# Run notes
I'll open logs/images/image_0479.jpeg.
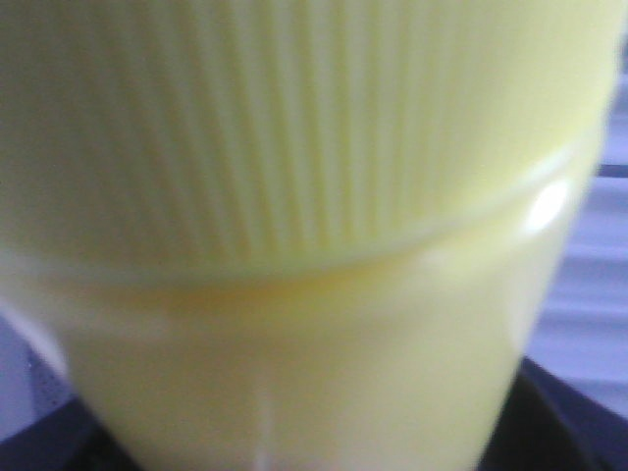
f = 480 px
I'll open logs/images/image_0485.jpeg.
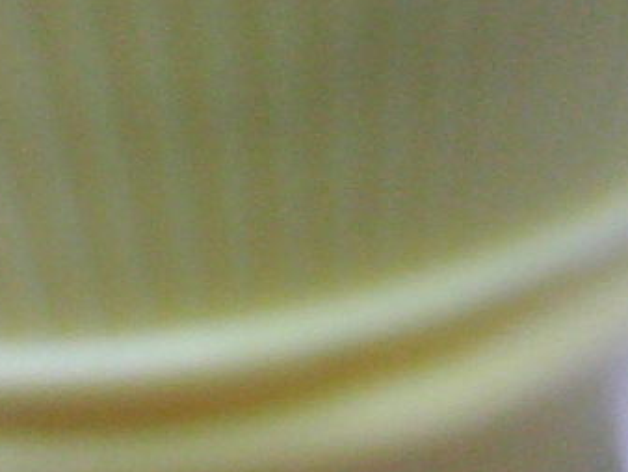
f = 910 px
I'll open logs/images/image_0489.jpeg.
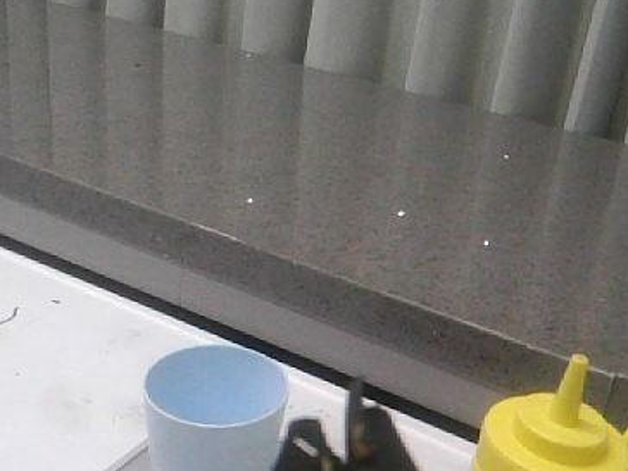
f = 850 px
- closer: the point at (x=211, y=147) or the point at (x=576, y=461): The point at (x=576, y=461)
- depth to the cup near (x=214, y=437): 0.408 meters
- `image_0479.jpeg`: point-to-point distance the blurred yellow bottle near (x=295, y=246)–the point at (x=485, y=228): 0.030 meters
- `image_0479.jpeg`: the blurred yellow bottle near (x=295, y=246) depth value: 0.052 meters
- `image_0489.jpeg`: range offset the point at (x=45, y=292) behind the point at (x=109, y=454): 0.199 meters
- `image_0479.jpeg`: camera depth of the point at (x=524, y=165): 0.080 meters
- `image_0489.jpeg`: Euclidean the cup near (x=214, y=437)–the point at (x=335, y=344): 0.266 meters
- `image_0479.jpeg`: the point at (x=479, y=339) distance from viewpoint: 0.060 meters
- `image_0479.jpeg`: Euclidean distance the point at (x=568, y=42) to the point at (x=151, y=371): 0.076 meters
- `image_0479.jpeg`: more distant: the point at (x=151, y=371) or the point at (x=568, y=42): The point at (x=568, y=42)
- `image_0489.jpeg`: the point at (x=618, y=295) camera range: 0.662 meters
